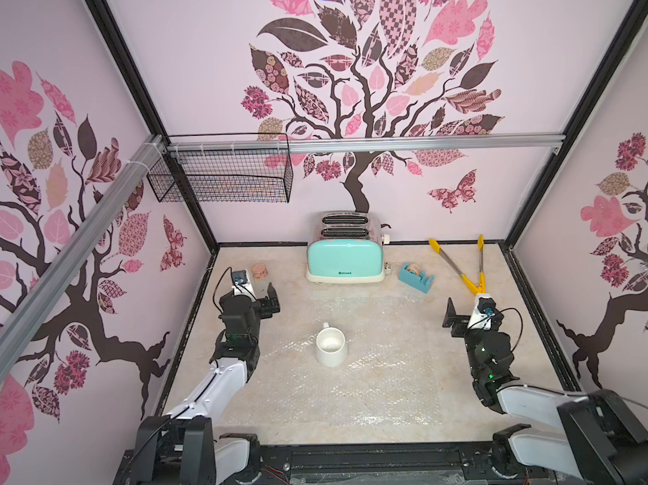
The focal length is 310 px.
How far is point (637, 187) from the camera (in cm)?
73.8
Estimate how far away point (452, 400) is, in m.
0.860
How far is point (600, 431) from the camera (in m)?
0.441
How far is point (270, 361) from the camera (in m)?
0.929
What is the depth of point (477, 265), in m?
1.167
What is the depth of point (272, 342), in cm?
96.5
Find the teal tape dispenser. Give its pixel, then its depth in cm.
(412, 275), 107.2 cm
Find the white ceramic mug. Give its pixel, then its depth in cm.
(331, 349), 84.9 cm
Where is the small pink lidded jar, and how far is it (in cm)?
(260, 272), 100.2 cm
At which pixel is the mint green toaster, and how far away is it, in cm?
(347, 246), 98.3 cm
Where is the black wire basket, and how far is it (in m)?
(213, 163), 0.938 m
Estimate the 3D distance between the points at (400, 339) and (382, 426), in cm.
26.3
